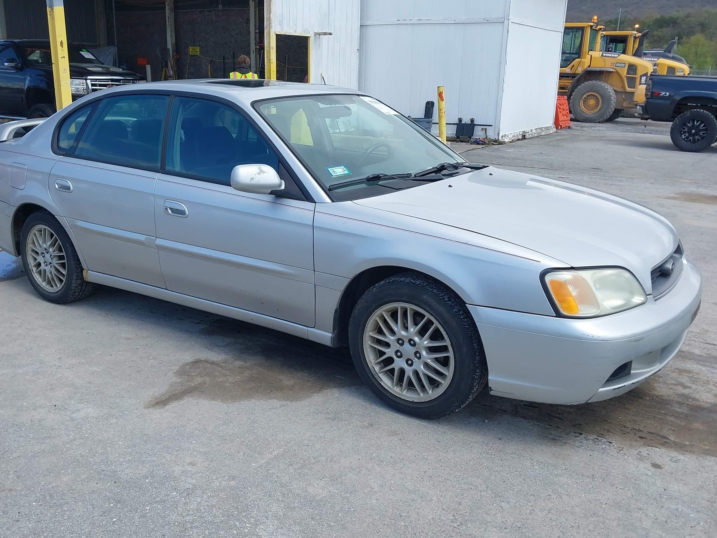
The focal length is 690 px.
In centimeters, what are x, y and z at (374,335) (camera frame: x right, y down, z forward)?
(8, 35, 357)

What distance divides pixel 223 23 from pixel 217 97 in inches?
700

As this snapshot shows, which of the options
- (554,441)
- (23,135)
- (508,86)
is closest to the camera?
(554,441)

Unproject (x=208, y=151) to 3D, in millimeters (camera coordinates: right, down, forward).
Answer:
(-917, -719, 4169)

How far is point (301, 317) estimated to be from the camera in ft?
12.6

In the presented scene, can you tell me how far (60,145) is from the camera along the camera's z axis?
485cm

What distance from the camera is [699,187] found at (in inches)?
414

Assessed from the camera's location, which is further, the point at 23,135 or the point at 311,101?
the point at 23,135

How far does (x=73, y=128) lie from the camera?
4.84m

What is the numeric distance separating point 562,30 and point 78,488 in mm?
18764

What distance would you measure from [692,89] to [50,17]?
12.1 m

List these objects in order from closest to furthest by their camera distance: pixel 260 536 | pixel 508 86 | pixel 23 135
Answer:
pixel 260 536, pixel 23 135, pixel 508 86

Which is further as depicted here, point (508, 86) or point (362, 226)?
point (508, 86)

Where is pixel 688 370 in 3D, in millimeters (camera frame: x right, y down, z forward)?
(1978, 606, 4175)

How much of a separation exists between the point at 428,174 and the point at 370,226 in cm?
89

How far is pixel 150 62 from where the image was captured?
22212mm

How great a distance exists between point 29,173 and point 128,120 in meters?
0.96

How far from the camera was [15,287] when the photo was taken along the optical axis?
5487 millimetres

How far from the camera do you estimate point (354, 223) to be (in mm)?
3530

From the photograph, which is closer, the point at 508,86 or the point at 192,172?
the point at 192,172

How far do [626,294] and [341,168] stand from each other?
1.68 meters

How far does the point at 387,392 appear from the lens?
11.7 ft

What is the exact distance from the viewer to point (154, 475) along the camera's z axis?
9.81ft
